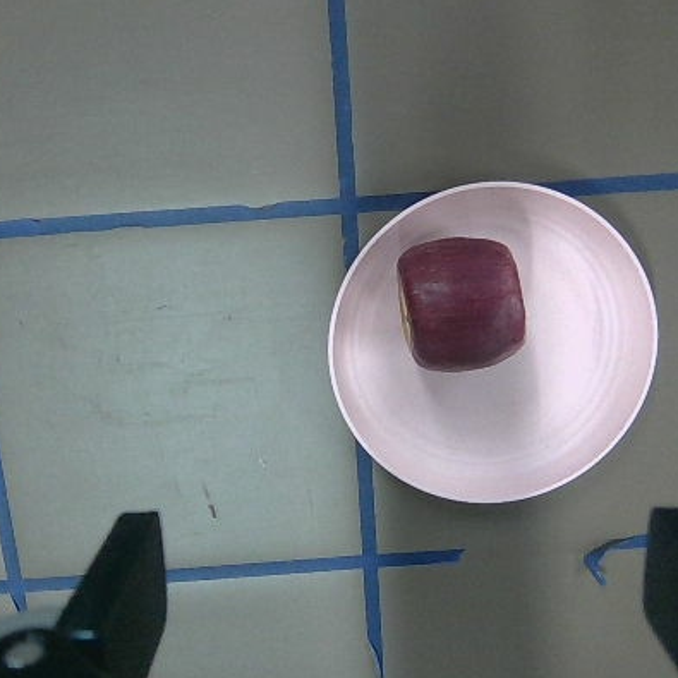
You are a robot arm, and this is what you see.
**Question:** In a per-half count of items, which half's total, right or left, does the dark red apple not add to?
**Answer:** left

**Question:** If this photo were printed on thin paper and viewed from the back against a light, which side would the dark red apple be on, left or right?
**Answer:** left

